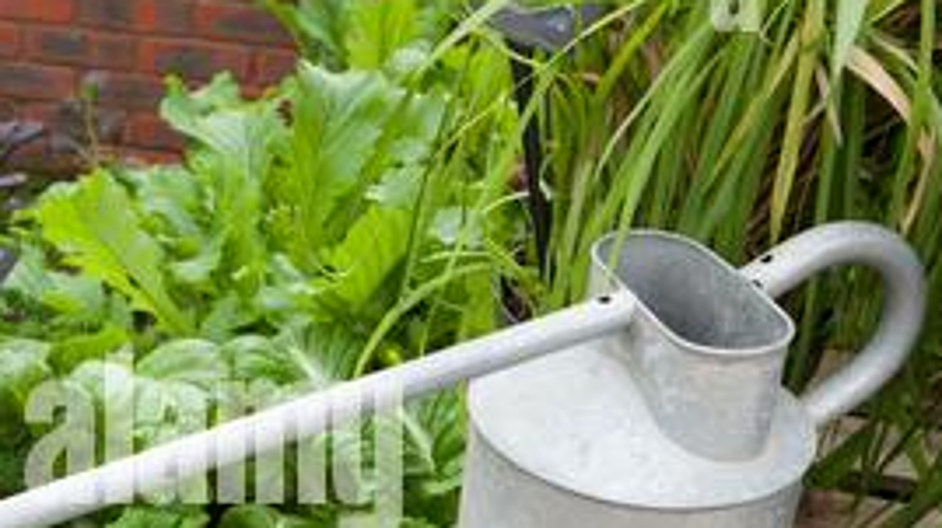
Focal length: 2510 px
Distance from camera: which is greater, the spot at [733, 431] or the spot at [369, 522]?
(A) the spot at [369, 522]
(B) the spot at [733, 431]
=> A
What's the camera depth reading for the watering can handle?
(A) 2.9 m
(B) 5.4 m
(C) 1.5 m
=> C
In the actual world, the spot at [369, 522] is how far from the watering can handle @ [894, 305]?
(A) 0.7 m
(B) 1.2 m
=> A
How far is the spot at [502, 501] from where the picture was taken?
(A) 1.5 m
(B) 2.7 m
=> A
